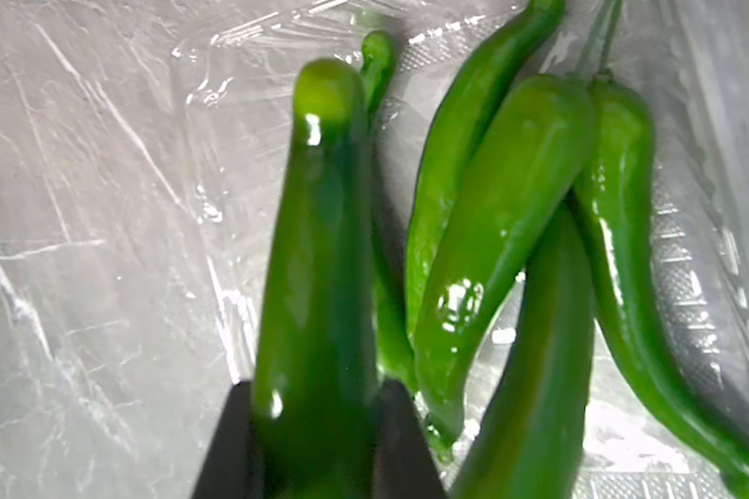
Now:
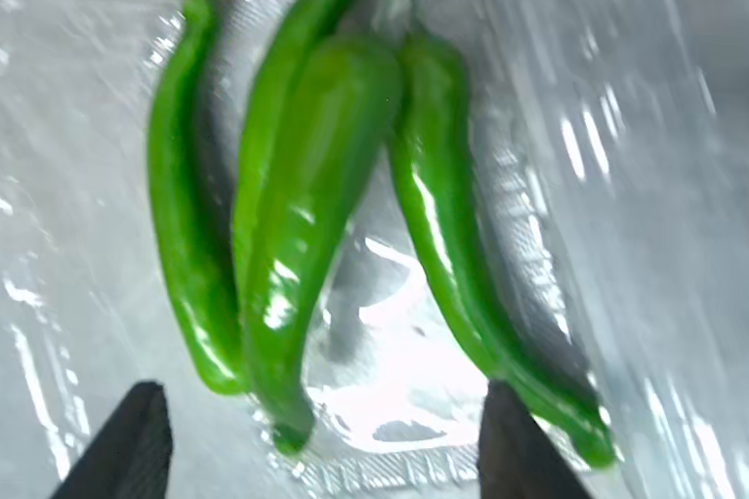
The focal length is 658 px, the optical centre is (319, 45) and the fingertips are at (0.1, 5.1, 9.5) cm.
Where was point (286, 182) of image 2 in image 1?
[474, 215]
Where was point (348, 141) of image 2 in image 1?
[546, 175]
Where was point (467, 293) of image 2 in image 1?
[636, 329]
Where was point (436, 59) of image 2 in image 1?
[627, 107]
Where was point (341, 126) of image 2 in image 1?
[542, 160]
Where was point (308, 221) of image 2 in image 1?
[494, 251]
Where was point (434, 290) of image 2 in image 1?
[603, 323]
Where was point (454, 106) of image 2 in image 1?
[640, 153]
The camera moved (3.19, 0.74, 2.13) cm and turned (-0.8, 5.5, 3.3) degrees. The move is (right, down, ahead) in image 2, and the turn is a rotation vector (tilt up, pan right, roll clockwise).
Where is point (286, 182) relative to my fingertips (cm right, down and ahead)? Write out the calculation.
In image 1: (474, 215)
Lens distortion: small
Corrected for the turn = (474, 215) rotated by (0.8, -5.5, -3.3) degrees = (417, 195)
Disparity in x = 417 - 286 = 131 px
Pixels from centre = 417 - 319 = 98 px
Depth = (focal length * move right - pixels from centre * move ahead) / disparity = (658 * 3.19 - 98 * 2.13) / 131 = (2099.02 - 208.74) / 131 = 1890.28 / 131 = 14.4 cm
Right of the camera ~ -0.7 cm
Down from the camera ~ 2.8 cm
Offset = (right, down, depth) - fingertips = (-0.7, 2.8, 14.4) - (0.1, 5.1, 9.5) = (-0.8, -2.3, 4.9) cm
Between the fingers? no
